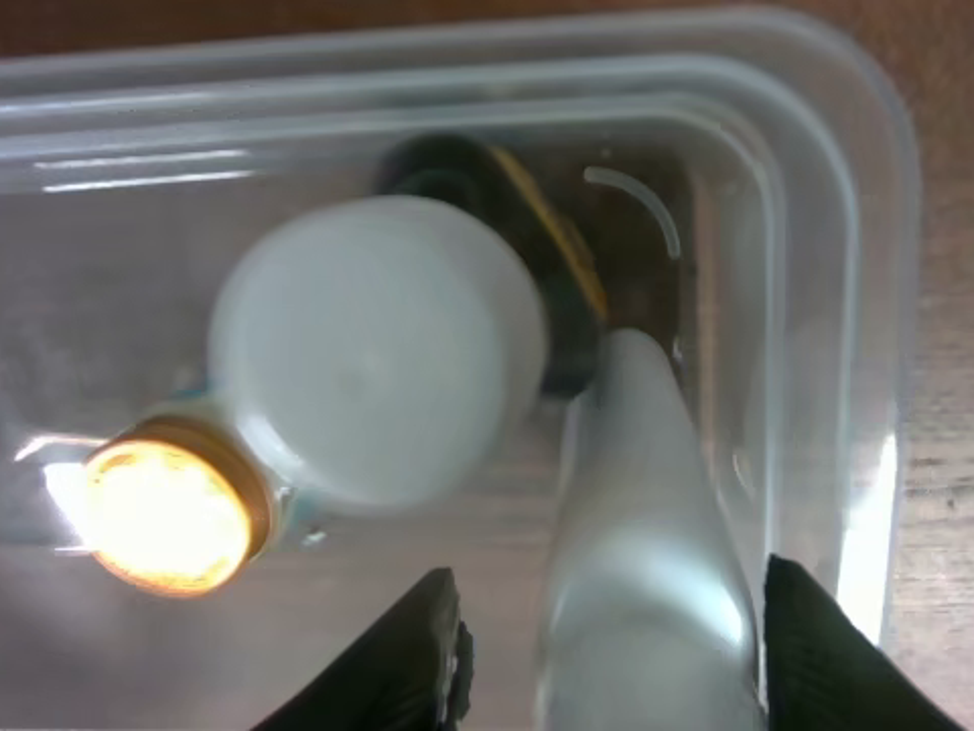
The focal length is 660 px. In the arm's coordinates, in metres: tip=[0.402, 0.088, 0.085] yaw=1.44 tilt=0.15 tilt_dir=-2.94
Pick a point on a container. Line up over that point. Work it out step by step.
Container: at (132, 159)
Spot straight below the gripper: (583, 604)
Error right in the picture ~ -0.125 m
Error up in the picture ~ 0.063 m
Picture right, in the arm's axes = (cos(yaw), sin(yaw)) = (cos(1.44), sin(1.44)) = (0.130, 0.991)
Picture up, in the arm's axes = (-sin(yaw), cos(yaw)) = (-0.991, 0.130)
Move = error right * picture right + error up * picture up = -0.125 * (0.130, 0.991) + 0.063 * (-0.991, 0.130) = (-0.079, -0.116) m
Target = tip + move = (0.402, 0.088) + (-0.079, -0.116) = (0.323, -0.028) m
Length of the move = sqrt((-0.079)**2 + (-0.116)**2) = 0.140 m
Already lined up (within 0.02 m)? 0.140 >= 0.02, so no
